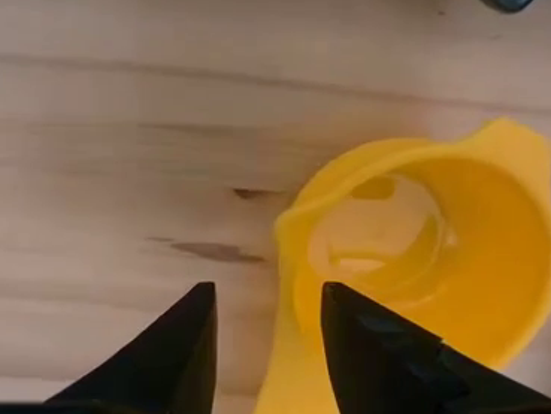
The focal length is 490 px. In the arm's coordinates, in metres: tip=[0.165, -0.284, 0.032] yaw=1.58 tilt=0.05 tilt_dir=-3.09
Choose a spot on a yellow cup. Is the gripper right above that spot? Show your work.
Yellow cup: pixel (457, 268)
Going straight down, the gripper lands at: (264, 238)
Offset right in the image ≈ 0.057 m
Offset up in the image ≈ -0.007 m
Image right, in the arm's axes = (cos(yaw), sin(yaw)) = (cos(1.58), sin(1.58)) = (-0.009, 1.000)
Image up, in the arm's axes = (-sin(yaw), cos(yaw)) = (-1.000, -0.009)
Move = offset right × image right + offset up × image up = 0.057 × (-0.009, 1.000) + (-0.007) × (-1.000, -0.009) = (0.006, 0.057) m
Goal = tip + move = (0.165, -0.284) + (0.006, 0.057) = (0.171, -0.227) m
Distance to move = √(0.006² + 0.057²) = 0.057 m
Lined up (within 0.02 m)? 0.057 ≥ 0.02, so no
